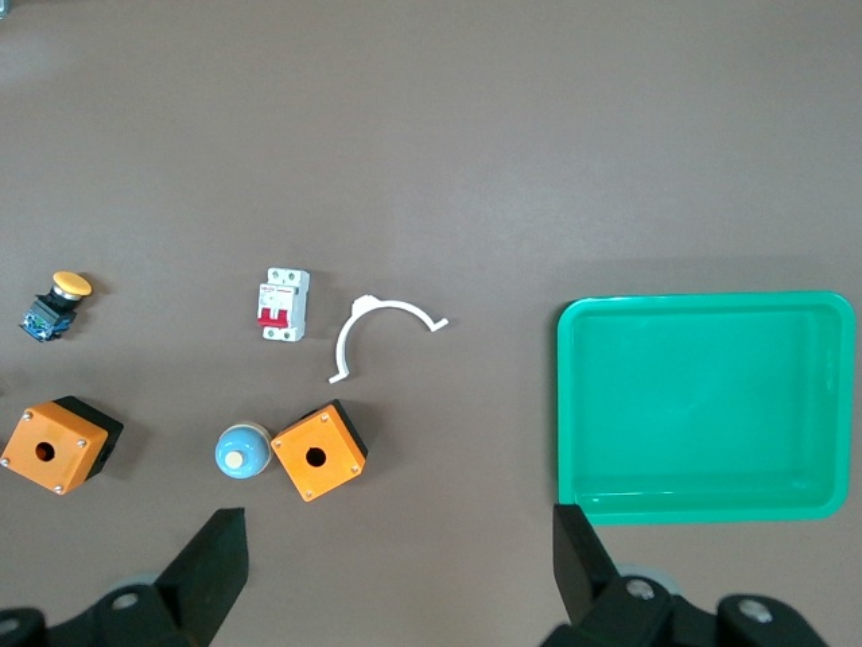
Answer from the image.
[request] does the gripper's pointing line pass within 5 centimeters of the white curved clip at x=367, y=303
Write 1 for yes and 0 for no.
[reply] 0
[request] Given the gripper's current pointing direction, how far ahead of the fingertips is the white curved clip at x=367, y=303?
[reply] Looking down the gripper's axis, the fingertips are behind the white curved clip at x=367, y=303 by 43.6 centimeters.
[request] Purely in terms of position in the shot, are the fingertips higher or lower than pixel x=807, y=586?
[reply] In the shot, the fingertips appear higher than pixel x=807, y=586.
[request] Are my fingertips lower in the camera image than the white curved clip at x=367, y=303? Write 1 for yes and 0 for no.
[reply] 1.
